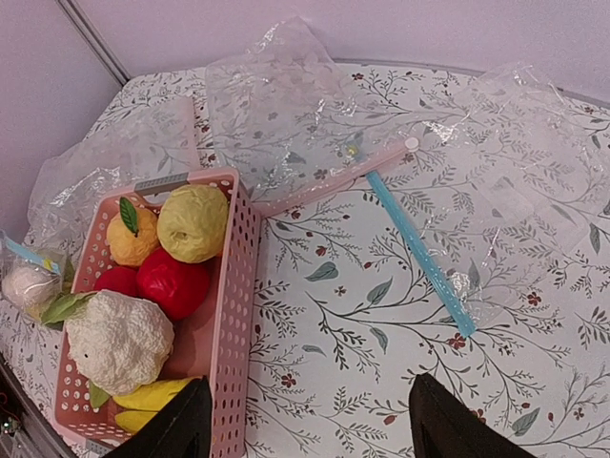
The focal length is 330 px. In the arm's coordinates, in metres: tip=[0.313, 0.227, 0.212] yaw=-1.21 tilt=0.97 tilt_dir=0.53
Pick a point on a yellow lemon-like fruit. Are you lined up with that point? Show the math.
Yellow lemon-like fruit: pixel (192, 226)
Spot straight below the gripper: (366, 391)
Error right in the image ≈ -0.121 m
Error up in the image ≈ 0.129 m
Image right, in the arm's axes = (cos(yaw), sin(yaw)) = (cos(-1.21), sin(-1.21)) = (0.353, -0.936)
Image up, in the arm's axes = (-sin(yaw), cos(yaw)) = (0.936, 0.353)
Move = error right · image right + error up · image up = -0.121 · (0.353, -0.936) + 0.129 · (0.936, 0.353) = (0.078, 0.159) m
Target = tip + move = (0.313, 0.227) + (0.078, 0.159) = (0.391, 0.386) m
Distance to move = √(0.078² + 0.159²) = 0.177 m
Lined up (within 0.02 m)? 0.177 ≥ 0.02, so no
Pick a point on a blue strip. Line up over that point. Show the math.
Blue strip: pixel (467, 326)
Spot straight below the gripper: (366, 391)
Error right in the image ≈ 0.099 m
Error up in the image ≈ 0.048 m
Image right, in the arm's axes = (cos(yaw), sin(yaw)) = (cos(-1.21), sin(-1.21)) = (0.353, -0.936)
Image up, in the arm's axes = (-sin(yaw), cos(yaw)) = (0.936, 0.353)
Move = error right · image right + error up · image up = 0.099 · (0.353, -0.936) + 0.048 · (0.936, 0.353) = (0.080, -0.076) m
Target = tip + move = (0.313, 0.227) + (0.080, -0.076) = (0.393, 0.151) m
Distance to move = √(0.080² + (-0.076)²) = 0.110 m
Lined up already (within 0.02 m)? 0.110 ≥ 0.02, so no
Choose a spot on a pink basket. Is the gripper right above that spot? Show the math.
Pink basket: pixel (91, 428)
Spot straight below the gripper: (366, 391)
Error right in the image ≈ -0.281 m
Error up in the image ≈ -0.062 m
Image right, in the arm's axes = (cos(yaw), sin(yaw)) = (cos(-1.21), sin(-1.21)) = (0.353, -0.936)
Image up, in the arm's axes = (-sin(yaw), cos(yaw)) = (0.936, 0.353)
Move = error right · image right + error up · image up = -0.281 · (0.353, -0.936) + (-0.062) · (0.936, 0.353) = (-0.157, 0.241) m
Target = tip + move = (0.313, 0.227) + (-0.157, 0.241) = (0.156, 0.468) m
Distance to move = √((-0.157)² + 0.241²) = 0.288 m
Lined up (within 0.02 m)? 0.288 ≥ 0.02, so no
